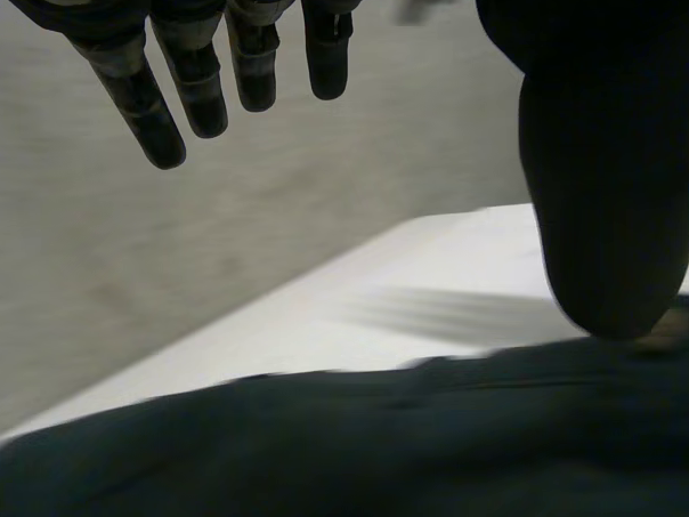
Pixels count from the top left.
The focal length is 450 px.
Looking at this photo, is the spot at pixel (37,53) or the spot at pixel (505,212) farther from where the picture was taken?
The more distant is the spot at pixel (505,212).
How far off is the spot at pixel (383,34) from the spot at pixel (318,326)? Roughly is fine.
roughly 70 cm
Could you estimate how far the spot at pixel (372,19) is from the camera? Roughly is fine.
Looks like 93 cm.
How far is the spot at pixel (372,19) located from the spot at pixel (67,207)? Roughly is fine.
About 69 cm, straight-line.
